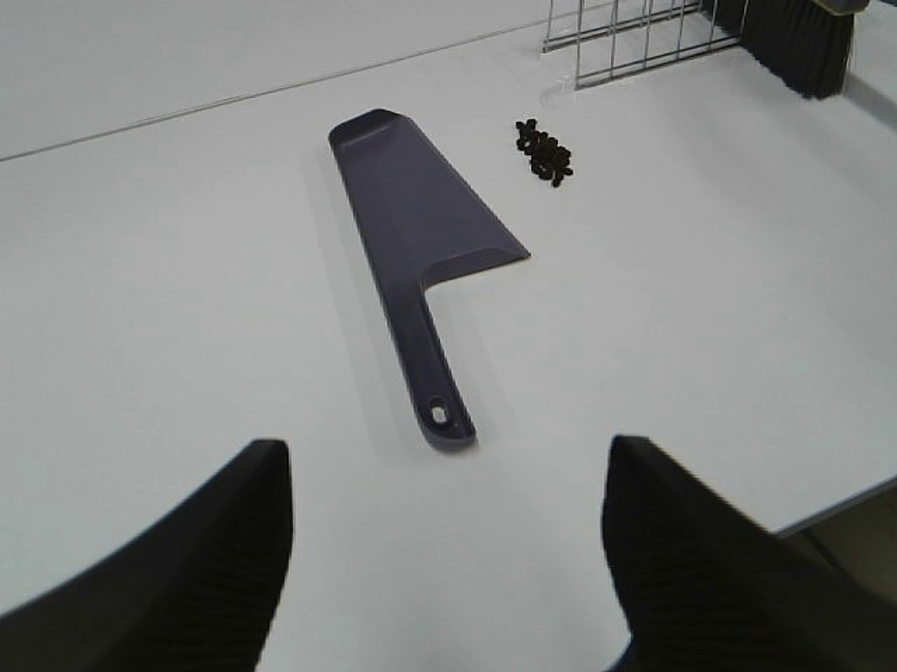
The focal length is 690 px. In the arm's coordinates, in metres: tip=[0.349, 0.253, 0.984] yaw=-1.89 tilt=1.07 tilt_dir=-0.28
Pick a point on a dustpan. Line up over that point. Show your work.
Dustpan: pixel (415, 231)
Going straight down, the gripper lands: below the picture
Offset right in the picture ≈ -0.035 m
Offset up in the picture ≈ 0.337 m
Picture right, in the arm's axes = (cos(yaw), sin(yaw)) = (cos(-1.89), sin(-1.89)) = (-0.314, -0.949)
Picture up, in the arm's axes = (-sin(yaw), cos(yaw)) = (0.949, -0.314)
Move = offset right × picture right + offset up × picture up = -0.035 × (-0.314, -0.949) + 0.337 × (0.949, -0.314) = (0.331, -0.073) m
Target = tip + move = (0.349, 0.253) + (0.331, -0.073) = (0.680, 0.180) m
Distance to move = √(0.331² + (-0.073)²) = 0.339 m
Lined up to begin with (within 0.02 m)? 0.339 ≥ 0.02, so no
